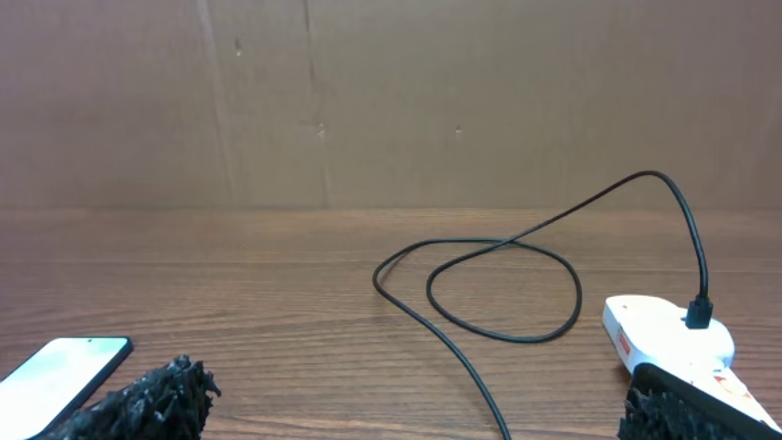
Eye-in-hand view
<question>From fingertips to the phone @ x=48, y=387, what's the distance?</question>
<answer>approx 14.9 inches</answer>
